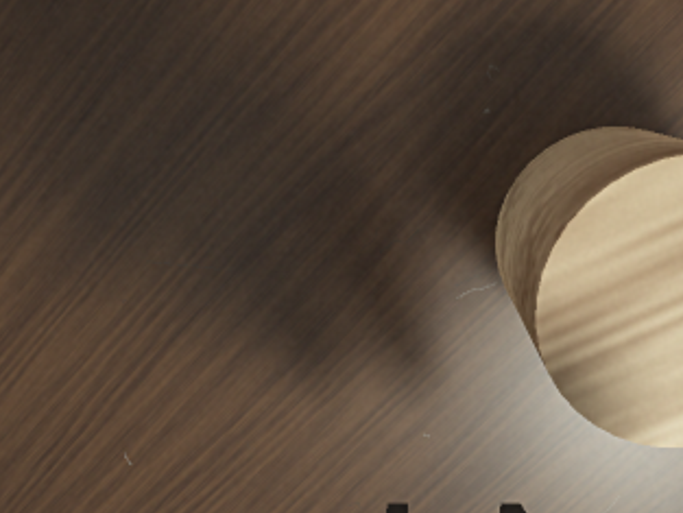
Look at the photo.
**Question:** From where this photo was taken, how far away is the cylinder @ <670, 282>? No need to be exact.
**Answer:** 11 cm

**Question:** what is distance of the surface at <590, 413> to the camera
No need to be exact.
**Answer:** 11 cm

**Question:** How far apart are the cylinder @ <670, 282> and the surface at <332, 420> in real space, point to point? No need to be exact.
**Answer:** 9 cm

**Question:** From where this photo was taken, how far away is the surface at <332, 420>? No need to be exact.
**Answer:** 17 cm

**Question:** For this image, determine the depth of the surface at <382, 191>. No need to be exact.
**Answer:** 15 cm

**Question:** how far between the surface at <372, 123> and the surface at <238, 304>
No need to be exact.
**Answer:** 5 cm

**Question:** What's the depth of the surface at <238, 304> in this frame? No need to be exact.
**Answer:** 16 cm

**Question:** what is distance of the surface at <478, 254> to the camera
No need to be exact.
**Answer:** 16 cm

